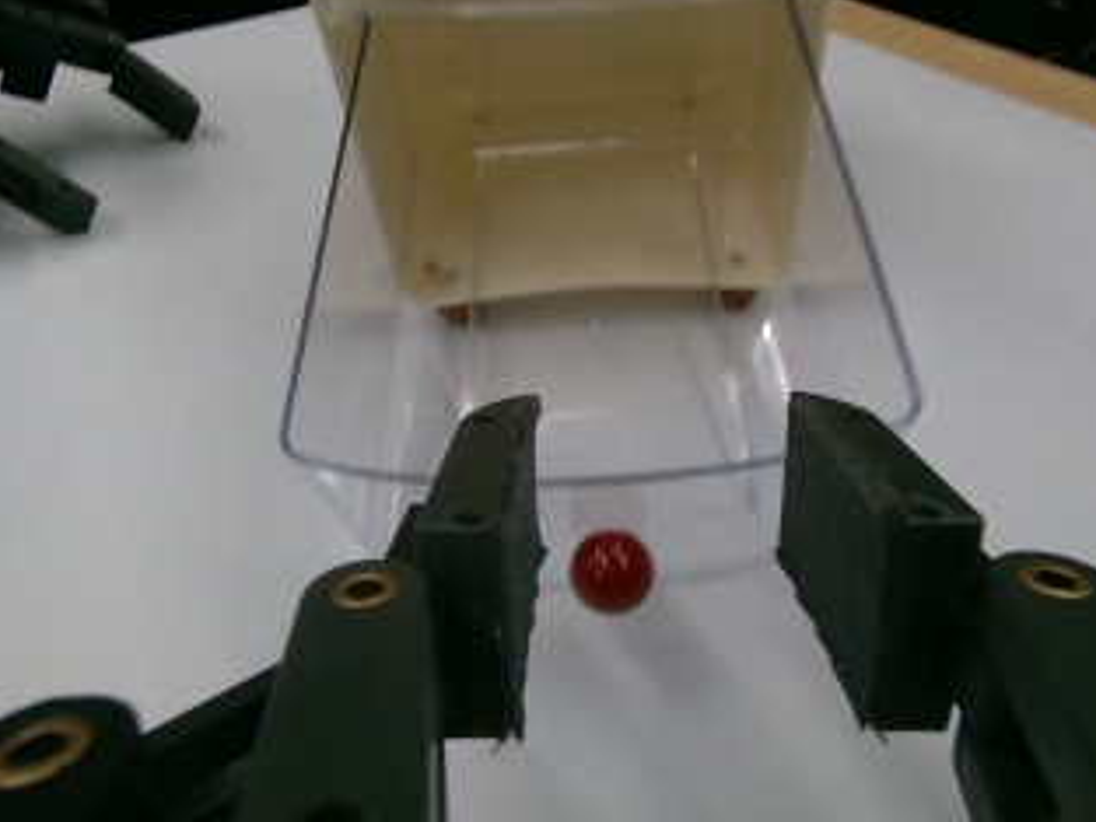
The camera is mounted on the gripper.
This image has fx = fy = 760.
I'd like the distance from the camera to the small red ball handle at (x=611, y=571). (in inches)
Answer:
The small red ball handle at (x=611, y=571) sits about 5.7in away.
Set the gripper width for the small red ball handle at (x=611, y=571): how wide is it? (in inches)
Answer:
Approximately 0.7in.
